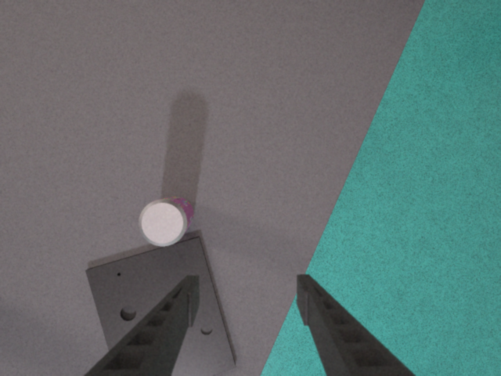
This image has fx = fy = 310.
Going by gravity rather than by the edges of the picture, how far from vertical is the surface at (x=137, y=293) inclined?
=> 90 degrees
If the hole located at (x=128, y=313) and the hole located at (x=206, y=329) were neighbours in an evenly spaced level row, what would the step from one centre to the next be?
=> 119 mm
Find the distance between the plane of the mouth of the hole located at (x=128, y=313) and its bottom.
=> 8 mm
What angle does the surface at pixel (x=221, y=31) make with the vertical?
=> 90 degrees
